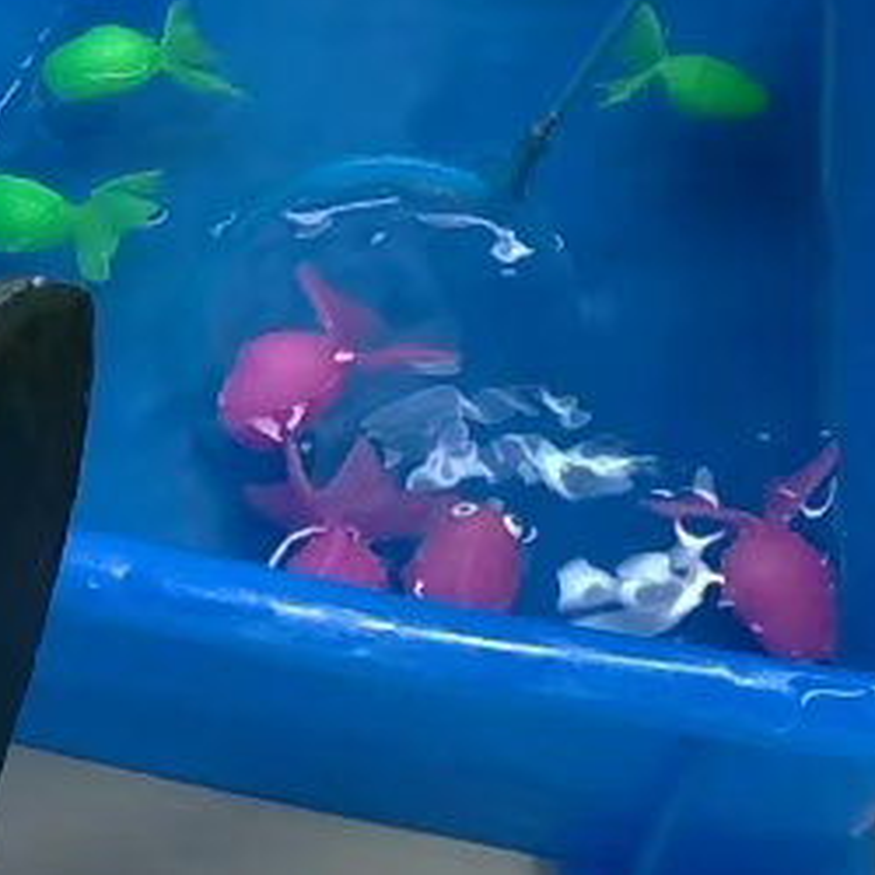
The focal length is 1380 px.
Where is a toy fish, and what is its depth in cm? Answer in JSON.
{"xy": [439, 537], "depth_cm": 21.7}
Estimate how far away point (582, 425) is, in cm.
23.7
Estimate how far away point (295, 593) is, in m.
0.154
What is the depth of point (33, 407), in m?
0.086
